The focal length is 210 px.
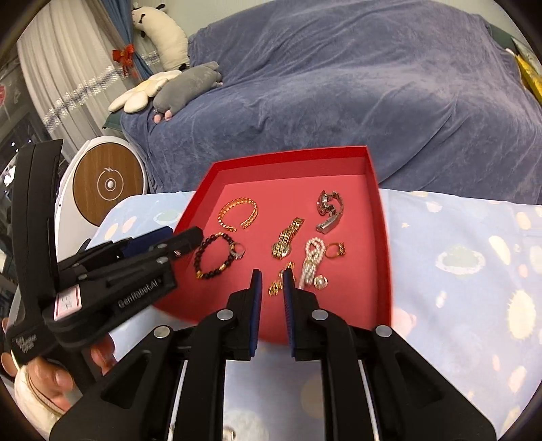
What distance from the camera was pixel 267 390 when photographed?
0.145 m

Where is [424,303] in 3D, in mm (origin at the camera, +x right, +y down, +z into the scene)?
(147, 79, 147)

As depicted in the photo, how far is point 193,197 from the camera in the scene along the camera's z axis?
0.281 m

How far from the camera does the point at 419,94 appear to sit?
44.2 cm

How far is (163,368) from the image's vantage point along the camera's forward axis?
0.047 m

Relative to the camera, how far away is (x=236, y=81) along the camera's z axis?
36.20 inches

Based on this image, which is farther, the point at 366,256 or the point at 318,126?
the point at 318,126

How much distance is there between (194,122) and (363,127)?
674 millimetres

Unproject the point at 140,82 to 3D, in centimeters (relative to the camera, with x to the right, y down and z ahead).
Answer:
(-98.5, -104.0, 108.2)

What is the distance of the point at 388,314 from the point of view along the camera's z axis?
0.123 m

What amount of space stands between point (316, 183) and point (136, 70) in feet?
5.452

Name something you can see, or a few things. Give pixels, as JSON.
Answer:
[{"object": "pearl strand", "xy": [312, 261]}, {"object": "tray", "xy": [373, 183]}, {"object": "small gold earring", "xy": [279, 282]}, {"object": "light blue cloth", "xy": [457, 254]}]

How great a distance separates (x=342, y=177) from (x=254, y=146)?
0.554m

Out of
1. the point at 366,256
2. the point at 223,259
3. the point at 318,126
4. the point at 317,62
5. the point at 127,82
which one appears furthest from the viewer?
the point at 127,82

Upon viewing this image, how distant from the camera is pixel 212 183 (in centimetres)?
32.2

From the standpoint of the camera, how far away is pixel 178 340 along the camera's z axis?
0.065 meters

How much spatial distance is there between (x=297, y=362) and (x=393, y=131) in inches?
25.91

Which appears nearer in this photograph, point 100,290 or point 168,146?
point 100,290
